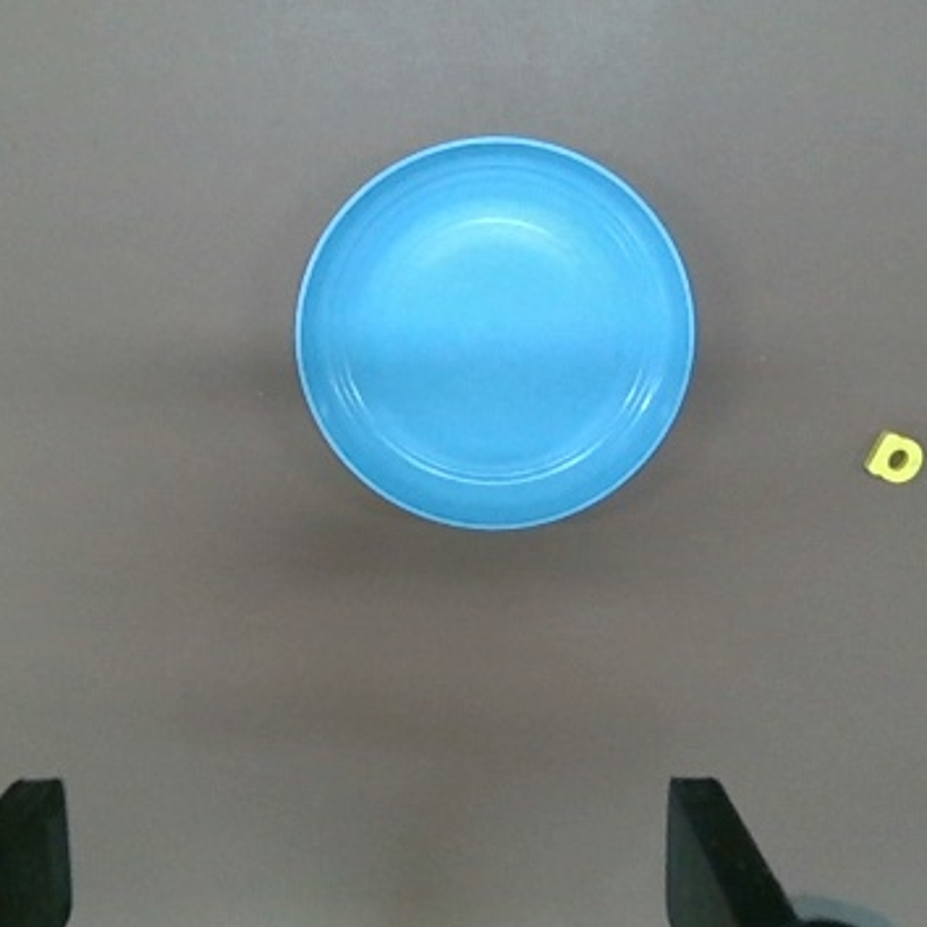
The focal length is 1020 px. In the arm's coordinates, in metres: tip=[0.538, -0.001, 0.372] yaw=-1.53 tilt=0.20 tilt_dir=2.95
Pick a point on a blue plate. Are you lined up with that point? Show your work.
Blue plate: at (493, 299)
Going straight down, the gripper lands at: (448, 334)
Gap right in the picture ≈ 0.024 m
Gap up in the picture ≈ 0.017 m
Picture right, in the arm's axes = (cos(yaw), sin(yaw)) = (cos(-1.53), sin(-1.53)) = (0.041, -0.999)
Picture up, in the arm's axes = (-sin(yaw), cos(yaw)) = (0.999, 0.041)
Move = gap right × picture right + gap up × picture up = 0.024 × (0.041, -0.999) + 0.017 × (0.999, 0.041) = (0.018, -0.023) m
Target = tip + move = (0.538, -0.001) + (0.018, -0.023) = (0.556, -0.024) m
Length of the move = √(0.018² + (-0.023)²) = 0.029 m
Lined up (within 0.02 m)? 0.029 ≥ 0.02, so no
